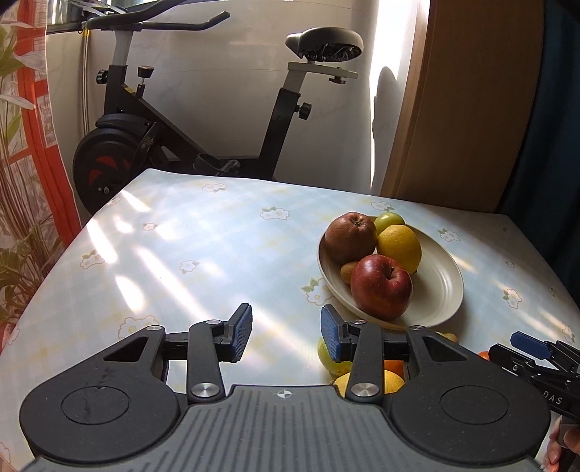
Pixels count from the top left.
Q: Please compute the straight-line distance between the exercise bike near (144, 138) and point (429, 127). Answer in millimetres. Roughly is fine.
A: 803 millimetres
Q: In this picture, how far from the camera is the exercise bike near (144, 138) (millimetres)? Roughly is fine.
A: 741 millimetres
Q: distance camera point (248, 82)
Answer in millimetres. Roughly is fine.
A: 918 millimetres
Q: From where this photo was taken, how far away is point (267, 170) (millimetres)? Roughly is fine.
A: 845 millimetres
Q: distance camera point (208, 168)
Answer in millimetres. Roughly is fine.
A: 640 millimetres
